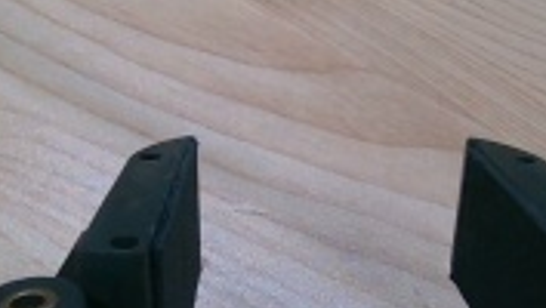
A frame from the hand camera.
Input: For the spot at pixel (x=7, y=10) and the spot at pixel (x=91, y=210), which is farther from the camera? Format: JSON
Output: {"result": "spot at pixel (x=7, y=10)"}
Input: What distance is the spot at pixel (x=396, y=269) from the camera at in millimetres? Format: JSON
Output: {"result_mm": 141}
Input: What's the camera depth reading for the spot at pixel (x=322, y=235) in millimetres? Format: JSON
Output: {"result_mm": 144}
Input: What's the depth to the spot at pixel (x=140, y=103) in millimetres? Format: JSON
Output: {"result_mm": 159}
Input: Any idea how far the spot at pixel (x=325, y=229) is from the spot at pixel (x=396, y=269) in millimetres? Format: JSON
Output: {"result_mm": 17}
Input: If I'm looking through this camera, how far away is the spot at pixel (x=325, y=229) in millimetres? Format: JSON
Output: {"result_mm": 145}
Input: Give me the depth of the spot at pixel (x=402, y=174). Answer in millimetres. Format: JSON
Output: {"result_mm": 157}
